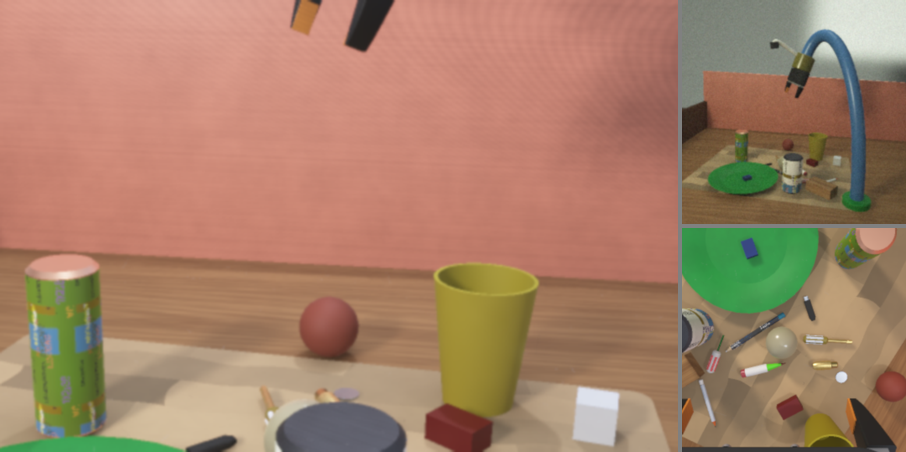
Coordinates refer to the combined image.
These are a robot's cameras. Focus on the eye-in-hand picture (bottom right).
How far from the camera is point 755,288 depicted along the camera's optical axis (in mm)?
451

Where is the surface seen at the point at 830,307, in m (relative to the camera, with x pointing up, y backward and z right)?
(0.058, -0.470, 0.066)

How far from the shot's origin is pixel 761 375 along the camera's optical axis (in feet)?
1.568

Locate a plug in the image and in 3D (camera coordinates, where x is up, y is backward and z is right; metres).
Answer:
(825,365), at (-0.048, -0.464, 0.057)

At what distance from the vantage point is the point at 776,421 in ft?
1.610

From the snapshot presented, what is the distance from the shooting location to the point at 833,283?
46.4 cm

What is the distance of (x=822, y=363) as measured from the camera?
0.465 m

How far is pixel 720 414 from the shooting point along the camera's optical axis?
1.585 feet

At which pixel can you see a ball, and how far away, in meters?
[781, 342], 0.415 meters

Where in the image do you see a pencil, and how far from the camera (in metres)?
(756,331), 0.459 metres

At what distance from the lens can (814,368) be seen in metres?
0.467

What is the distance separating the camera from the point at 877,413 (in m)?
0.501

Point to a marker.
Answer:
(759,369)

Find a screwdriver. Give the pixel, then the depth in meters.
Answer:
(823, 340), 0.461 meters
